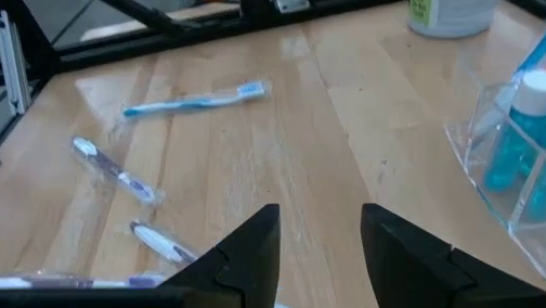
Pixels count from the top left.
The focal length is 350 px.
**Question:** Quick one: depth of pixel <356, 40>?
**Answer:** about 493 mm

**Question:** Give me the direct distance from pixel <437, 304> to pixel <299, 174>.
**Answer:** about 261 mm

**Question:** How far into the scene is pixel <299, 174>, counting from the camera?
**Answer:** about 322 mm

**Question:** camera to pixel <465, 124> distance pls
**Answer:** about 329 mm

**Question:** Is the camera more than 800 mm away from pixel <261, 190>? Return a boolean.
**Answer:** false

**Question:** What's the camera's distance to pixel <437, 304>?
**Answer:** about 62 mm

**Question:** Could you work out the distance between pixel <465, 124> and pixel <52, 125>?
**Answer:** about 496 mm

